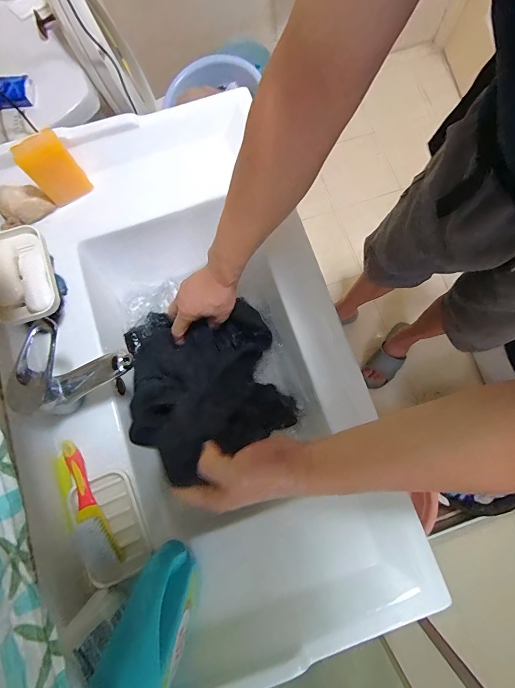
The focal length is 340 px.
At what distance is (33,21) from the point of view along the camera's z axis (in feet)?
2.50

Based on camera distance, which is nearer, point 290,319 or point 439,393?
point 290,319

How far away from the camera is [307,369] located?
0.59m

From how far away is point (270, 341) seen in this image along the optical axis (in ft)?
1.96

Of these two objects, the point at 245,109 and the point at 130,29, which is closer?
the point at 245,109

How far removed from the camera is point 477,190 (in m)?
0.52

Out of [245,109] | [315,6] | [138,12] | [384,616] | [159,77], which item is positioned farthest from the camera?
[159,77]

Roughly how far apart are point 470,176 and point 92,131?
59.1 cm

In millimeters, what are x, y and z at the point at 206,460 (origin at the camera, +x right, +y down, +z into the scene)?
(-46, 105, 312)

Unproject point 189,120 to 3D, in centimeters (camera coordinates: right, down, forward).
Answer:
(-11.5, -37.4, 57.6)

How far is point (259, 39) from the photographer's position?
1.29 metres

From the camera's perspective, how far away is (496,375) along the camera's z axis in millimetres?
1230

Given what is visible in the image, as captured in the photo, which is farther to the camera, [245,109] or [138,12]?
[138,12]

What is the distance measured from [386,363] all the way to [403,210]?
2.184 ft

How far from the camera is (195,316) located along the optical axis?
53.6 centimetres

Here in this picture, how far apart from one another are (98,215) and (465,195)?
593mm

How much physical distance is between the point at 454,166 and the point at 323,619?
0.68 meters

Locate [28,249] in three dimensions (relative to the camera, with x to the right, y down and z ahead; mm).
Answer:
(-327, -135, 492)

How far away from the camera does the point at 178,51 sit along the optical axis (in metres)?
1.23

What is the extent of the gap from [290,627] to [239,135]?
2.391ft

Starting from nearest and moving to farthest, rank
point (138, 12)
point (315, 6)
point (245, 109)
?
point (315, 6)
point (245, 109)
point (138, 12)

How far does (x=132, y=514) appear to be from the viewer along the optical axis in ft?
1.52

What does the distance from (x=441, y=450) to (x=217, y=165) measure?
0.56m
